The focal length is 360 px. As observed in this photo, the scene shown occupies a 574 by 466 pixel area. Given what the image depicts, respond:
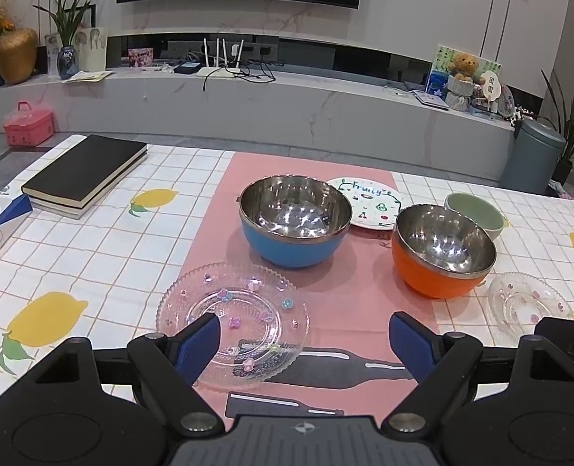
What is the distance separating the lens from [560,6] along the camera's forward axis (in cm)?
122.6

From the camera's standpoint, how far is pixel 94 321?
1.087ft

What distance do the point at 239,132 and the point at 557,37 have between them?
1901 mm

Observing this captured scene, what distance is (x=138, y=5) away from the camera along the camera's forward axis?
1.510m

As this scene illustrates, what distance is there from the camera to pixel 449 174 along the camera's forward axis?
1.669 metres

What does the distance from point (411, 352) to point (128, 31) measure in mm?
2110

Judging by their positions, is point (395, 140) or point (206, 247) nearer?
point (206, 247)

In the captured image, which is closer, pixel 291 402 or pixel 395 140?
pixel 291 402

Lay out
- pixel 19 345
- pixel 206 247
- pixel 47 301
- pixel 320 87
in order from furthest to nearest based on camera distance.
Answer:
pixel 320 87
pixel 206 247
pixel 47 301
pixel 19 345

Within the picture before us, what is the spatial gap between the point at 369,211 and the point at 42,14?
231.1 cm

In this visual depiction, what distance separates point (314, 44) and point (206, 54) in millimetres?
554

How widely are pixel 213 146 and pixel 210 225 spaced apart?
124.9 centimetres

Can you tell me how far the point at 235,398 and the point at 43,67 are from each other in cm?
239.4

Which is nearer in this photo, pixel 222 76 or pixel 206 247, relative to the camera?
pixel 206 247

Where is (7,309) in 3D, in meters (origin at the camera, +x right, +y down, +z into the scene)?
(-0.333, 0.090, 0.317)

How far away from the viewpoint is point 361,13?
1.494 meters

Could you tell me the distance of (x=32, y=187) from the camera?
1.536 feet

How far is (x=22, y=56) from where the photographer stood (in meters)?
1.501

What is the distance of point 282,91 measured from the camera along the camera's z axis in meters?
1.542

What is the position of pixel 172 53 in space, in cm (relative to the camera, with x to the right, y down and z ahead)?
(-62.9, -97.1, 168.3)

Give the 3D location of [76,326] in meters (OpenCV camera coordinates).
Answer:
(-0.225, 0.099, 0.322)

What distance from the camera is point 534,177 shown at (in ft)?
4.631

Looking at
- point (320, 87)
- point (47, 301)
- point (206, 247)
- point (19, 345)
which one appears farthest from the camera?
point (320, 87)
